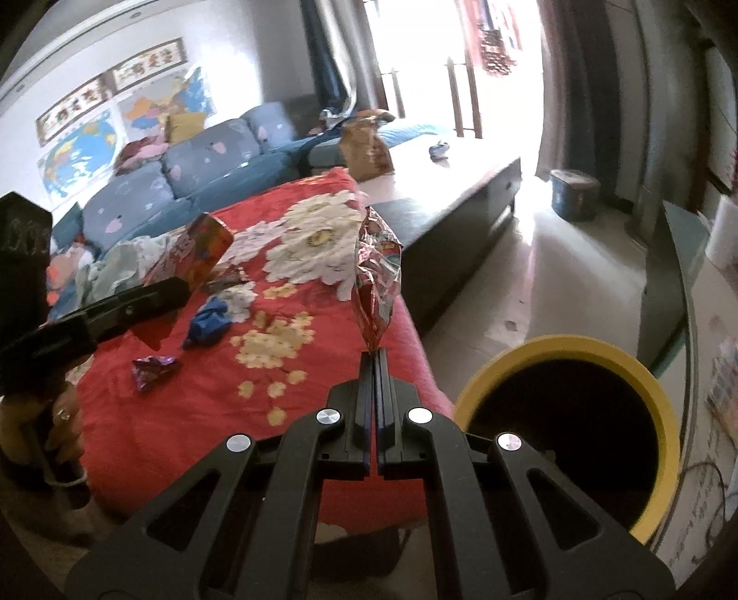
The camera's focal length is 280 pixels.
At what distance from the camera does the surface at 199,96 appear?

approximately 201.7 centimeters

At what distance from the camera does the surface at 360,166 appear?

approximately 102.4 centimeters

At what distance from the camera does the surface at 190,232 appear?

approximately 15.2 centimeters

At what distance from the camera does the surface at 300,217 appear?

approximately 50.0 centimeters

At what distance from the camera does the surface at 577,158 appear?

approximately 127.3 centimeters

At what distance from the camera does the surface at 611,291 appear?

approximately 88.4 centimeters

